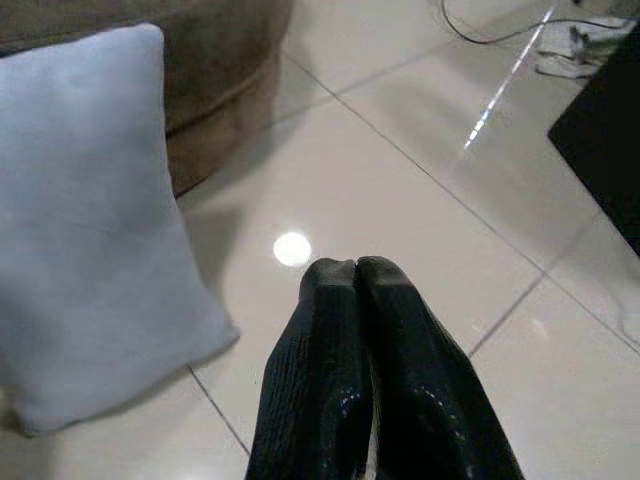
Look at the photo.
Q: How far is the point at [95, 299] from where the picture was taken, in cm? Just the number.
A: 37.6
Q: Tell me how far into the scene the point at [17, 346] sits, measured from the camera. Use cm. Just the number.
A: 36.4
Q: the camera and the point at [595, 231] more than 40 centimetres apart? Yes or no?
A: Yes.
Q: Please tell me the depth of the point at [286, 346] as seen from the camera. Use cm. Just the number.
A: 6.6
